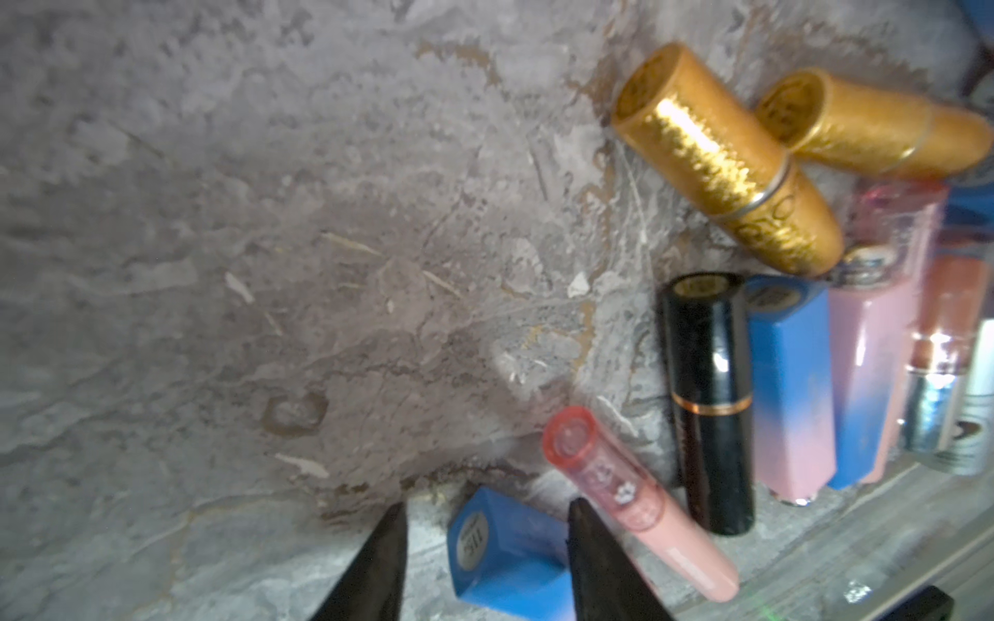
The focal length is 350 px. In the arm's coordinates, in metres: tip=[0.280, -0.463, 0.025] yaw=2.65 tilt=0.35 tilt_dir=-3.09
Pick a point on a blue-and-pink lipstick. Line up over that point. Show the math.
Blue-and-pink lipstick: pixel (505, 558)
Spot straight below the gripper: (488, 514)
Error right in the image: about 0.000 m
Error up in the image: about 0.000 m
Image right, in the arm's axes = (cos(yaw), sin(yaw)) = (cos(2.65), sin(2.65)) = (-0.882, 0.472)
Image up, in the arm's axes = (-sin(yaw), cos(yaw)) = (-0.472, -0.882)
Move = error right * image right + error up * image up = 0.000 * (-0.882, 0.472) + 0.000 * (-0.472, -0.882) = (0.000, 0.000) m
Goal = tip + move = (0.280, -0.463) + (0.000, 0.000) = (0.280, -0.463) m
Distance to move = sqrt(0.000^2 + 0.000^2) = 0.000 m
Lined up already (within 0.02 m)? 0.000 < 0.02, so yes
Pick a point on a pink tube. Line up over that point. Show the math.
Pink tube: pixel (634, 505)
Spot straight below the gripper: (488, 514)
Error right in the image: about 0.039 m
Error up in the image: about 0.001 m
Image right, in the arm's axes = (cos(yaw), sin(yaw)) = (cos(2.65), sin(2.65)) = (-0.882, 0.472)
Image up, in the arm's axes = (-sin(yaw), cos(yaw)) = (-0.472, -0.882)
Move = error right * image right + error up * image up = 0.039 * (-0.882, 0.472) + 0.001 * (-0.472, -0.882) = (-0.035, 0.018) m
Goal = tip + move = (0.280, -0.463) + (-0.035, 0.018) = (0.245, -0.445) m
Distance to move = sqrt((-0.035)^2 + 0.018^2) = 0.039 m
Lined up already (within 0.02 m)? 0.039 >= 0.02, so no
